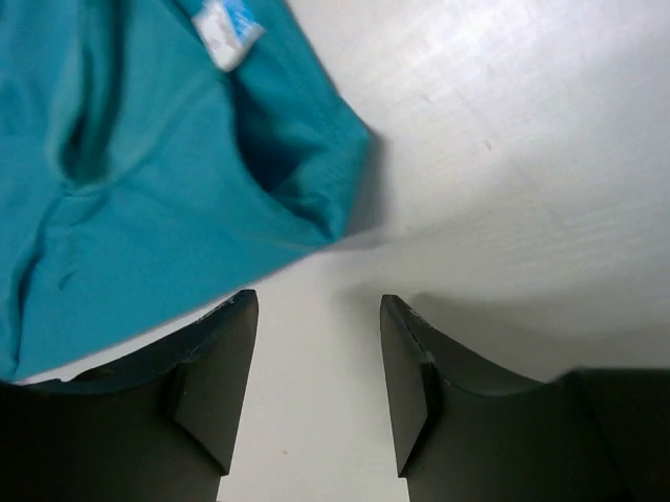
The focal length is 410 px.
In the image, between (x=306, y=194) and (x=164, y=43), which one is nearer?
(x=306, y=194)

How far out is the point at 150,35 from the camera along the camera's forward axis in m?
0.199

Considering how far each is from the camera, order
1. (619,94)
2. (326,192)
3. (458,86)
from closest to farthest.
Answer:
(619,94) → (458,86) → (326,192)

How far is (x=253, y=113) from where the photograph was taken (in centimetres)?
17.7

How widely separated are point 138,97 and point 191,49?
0.052 meters

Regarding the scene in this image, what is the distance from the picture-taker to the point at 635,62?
104mm

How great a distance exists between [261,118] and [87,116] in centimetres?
12.2

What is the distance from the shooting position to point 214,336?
10.0 centimetres

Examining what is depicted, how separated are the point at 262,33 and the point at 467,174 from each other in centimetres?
10.1

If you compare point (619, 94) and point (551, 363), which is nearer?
point (619, 94)

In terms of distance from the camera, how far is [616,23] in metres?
0.105

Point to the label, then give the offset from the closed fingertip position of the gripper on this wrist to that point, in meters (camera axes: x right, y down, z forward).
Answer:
[224,30], offset (-0.041, -0.114, 0.025)

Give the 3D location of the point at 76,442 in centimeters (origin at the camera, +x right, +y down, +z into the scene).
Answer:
(-2.9, 2.1, 4.5)

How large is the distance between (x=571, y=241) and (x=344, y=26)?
0.347 feet

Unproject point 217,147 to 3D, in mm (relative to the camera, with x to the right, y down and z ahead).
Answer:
(-50, -46, 174)

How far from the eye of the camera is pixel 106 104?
0.741 ft

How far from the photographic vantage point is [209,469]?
7.8cm

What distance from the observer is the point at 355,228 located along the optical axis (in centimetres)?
16.8
